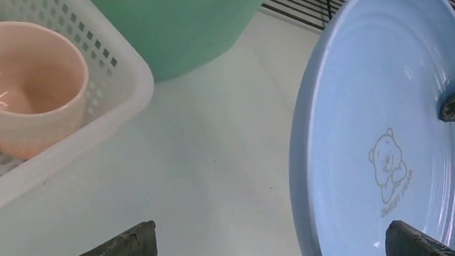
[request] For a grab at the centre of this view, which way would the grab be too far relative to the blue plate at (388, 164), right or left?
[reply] left
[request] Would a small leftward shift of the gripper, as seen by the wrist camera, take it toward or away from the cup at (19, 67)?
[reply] toward
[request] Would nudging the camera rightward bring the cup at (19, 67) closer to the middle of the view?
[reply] no
